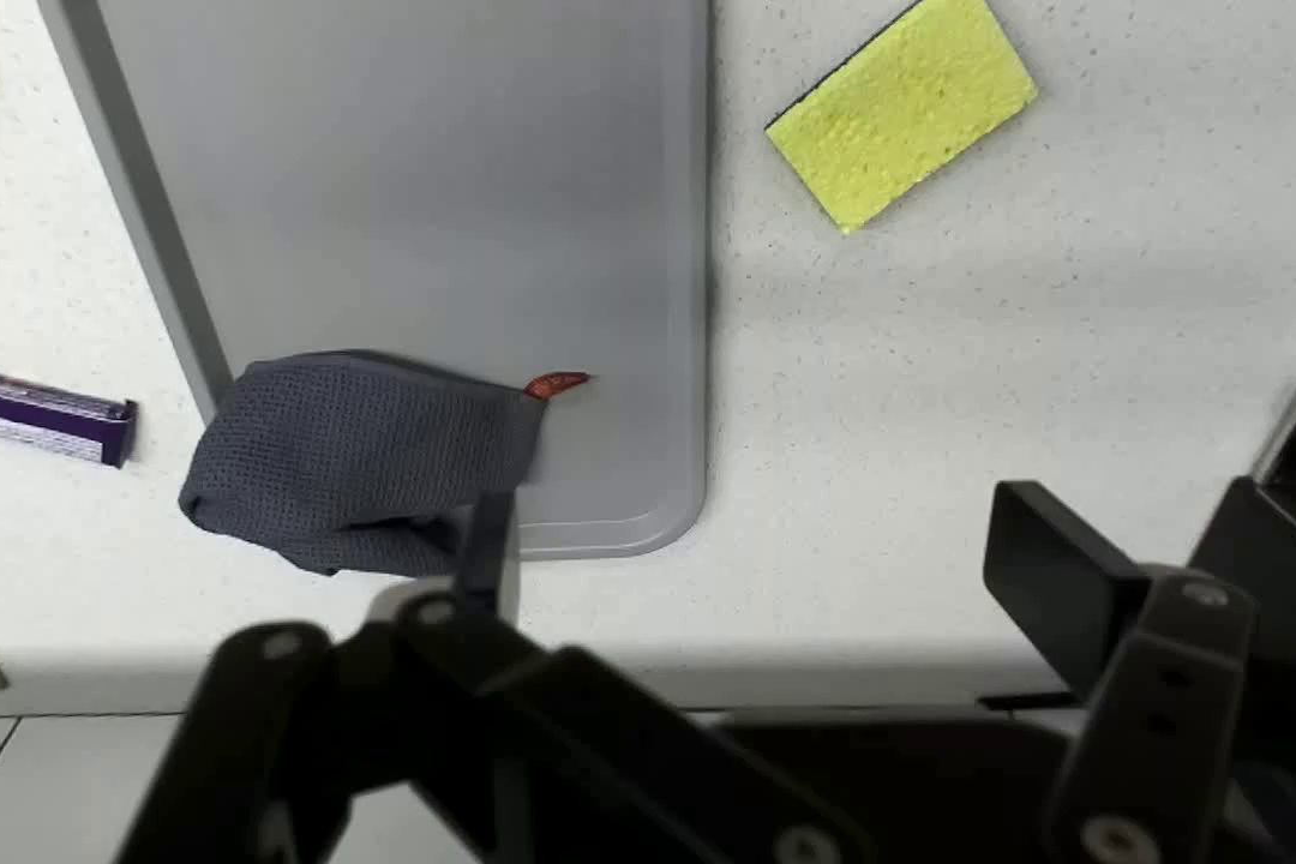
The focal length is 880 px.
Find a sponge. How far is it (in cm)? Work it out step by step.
Location: (935, 82)
Edge pixels: (861, 48), (944, 162)
Size in pixels = √((944 − 861)² + (162 − 48)²) = 141 px
Actual size ≈ 7.1 cm
Depth = focal length × actual size ÷ size in pixels = 880 × 7.1 ÷ 141 = 44.3 cm
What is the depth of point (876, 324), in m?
0.509
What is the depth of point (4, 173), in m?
0.464
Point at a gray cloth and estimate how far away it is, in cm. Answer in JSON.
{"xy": [359, 442], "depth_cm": 50.3}
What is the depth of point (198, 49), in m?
0.424
